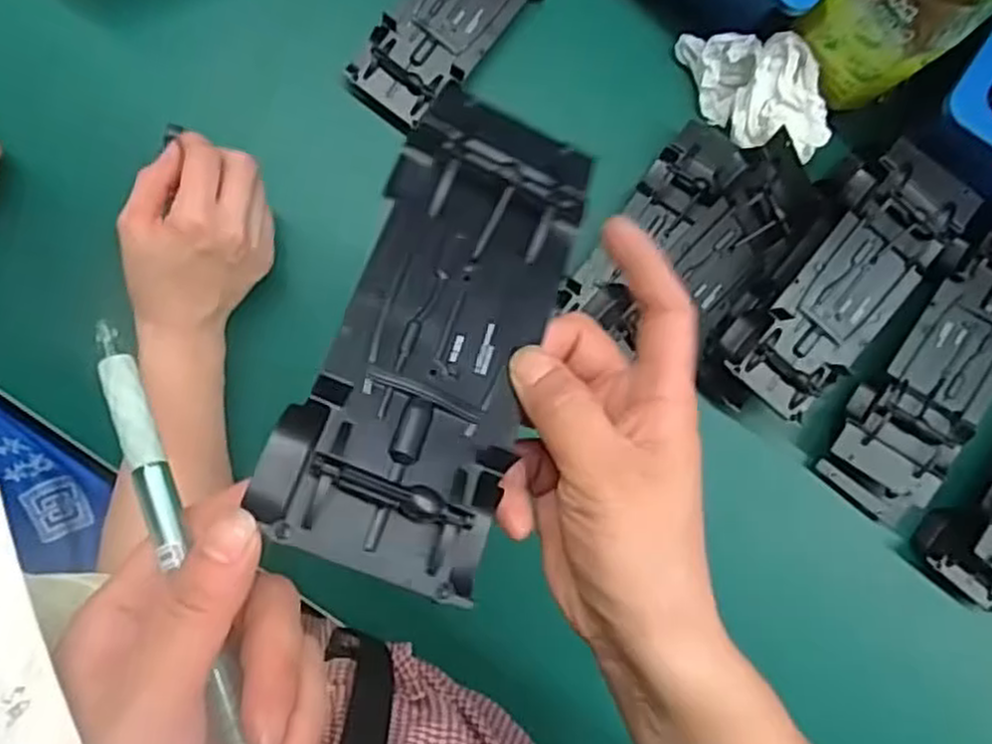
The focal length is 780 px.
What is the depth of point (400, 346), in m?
0.263
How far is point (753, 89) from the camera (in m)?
0.517
